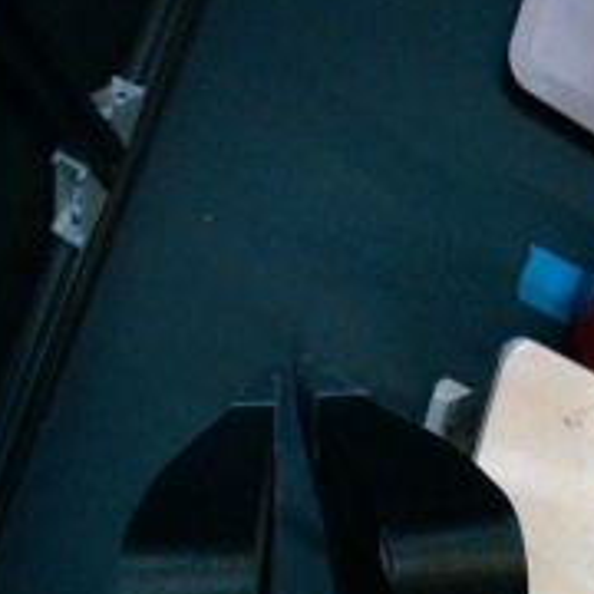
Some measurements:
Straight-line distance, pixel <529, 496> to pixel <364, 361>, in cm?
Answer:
13.1 centimeters
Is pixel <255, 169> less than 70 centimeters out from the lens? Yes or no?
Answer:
yes
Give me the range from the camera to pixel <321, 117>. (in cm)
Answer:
30.6 centimeters
